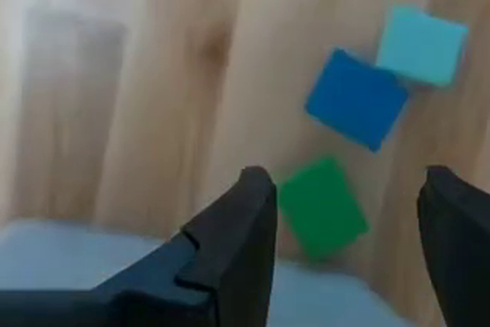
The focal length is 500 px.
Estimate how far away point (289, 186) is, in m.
0.215
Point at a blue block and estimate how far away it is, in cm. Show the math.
Location: (355, 98)
Edges: (316, 79), (396, 119)
Size in pixels = sqrt((396 - 316)^2 + (119 - 79)^2) = 89 px
Real size: about 4.0 cm
Depth = focal length * real size / size in pixels = 500 * 4.0 / 89 = 22.5 cm
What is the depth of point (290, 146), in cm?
23.1
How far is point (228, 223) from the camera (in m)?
0.077
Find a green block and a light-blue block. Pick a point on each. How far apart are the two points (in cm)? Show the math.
Green block: at (321, 211), depth: about 21.9 cm
Light-blue block: at (422, 47), depth: about 22.2 cm
Gap in the image plane: about 8.5 cm
Depth gap = 22.2 - 21.9 = 0.3 cm
Distance = sqrt(gap in the image plane^2 + depth gap^2) = sqrt(8.5^2 + 0.3^2) = 8.5 cm
